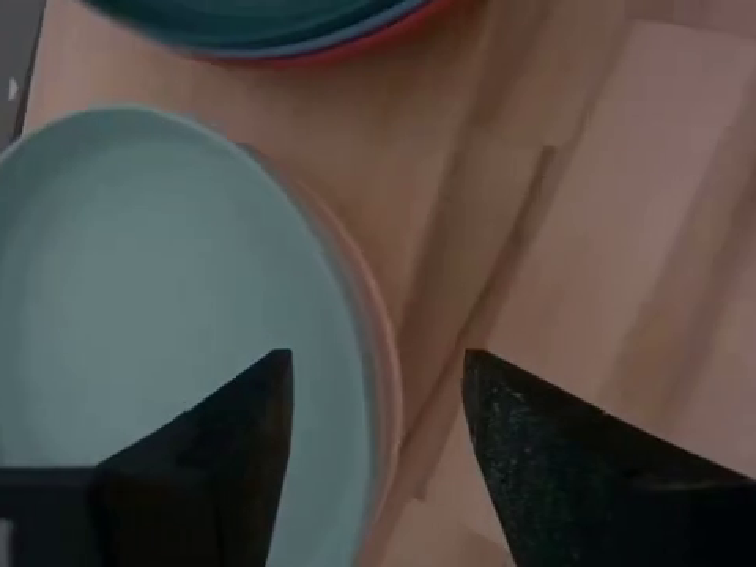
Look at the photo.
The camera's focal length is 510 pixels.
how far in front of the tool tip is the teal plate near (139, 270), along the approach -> ~80 millimeters
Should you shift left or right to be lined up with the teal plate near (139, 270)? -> left
